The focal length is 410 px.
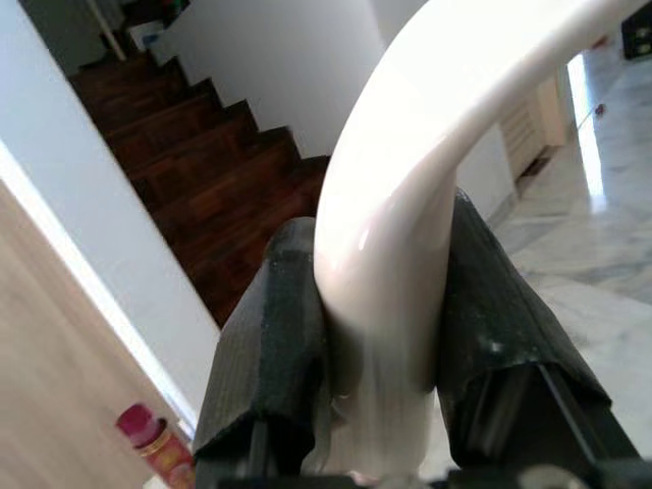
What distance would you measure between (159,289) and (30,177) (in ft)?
0.981

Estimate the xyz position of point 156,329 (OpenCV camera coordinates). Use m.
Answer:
(-0.349, 0.191, 0.834)

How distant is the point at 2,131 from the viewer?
68.9 cm

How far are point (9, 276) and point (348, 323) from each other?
3.973 ft

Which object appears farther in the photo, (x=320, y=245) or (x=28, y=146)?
(x=28, y=146)

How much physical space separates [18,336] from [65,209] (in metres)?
0.495

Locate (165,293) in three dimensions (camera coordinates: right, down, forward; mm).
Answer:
(-332, 119, 841)

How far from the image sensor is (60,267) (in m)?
1.063

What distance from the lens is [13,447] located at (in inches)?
39.85

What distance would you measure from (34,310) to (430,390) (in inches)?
48.30

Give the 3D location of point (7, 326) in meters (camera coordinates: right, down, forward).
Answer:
(-0.775, 0.220, 0.992)

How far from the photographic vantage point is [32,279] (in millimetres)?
1022

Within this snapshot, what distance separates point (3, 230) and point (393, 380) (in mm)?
1204

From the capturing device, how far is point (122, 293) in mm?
797

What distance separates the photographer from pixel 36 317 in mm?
1032

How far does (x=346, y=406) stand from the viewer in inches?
2.95

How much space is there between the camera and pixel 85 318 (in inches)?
43.58

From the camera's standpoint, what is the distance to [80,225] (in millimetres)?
754

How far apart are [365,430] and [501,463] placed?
3.1 cm
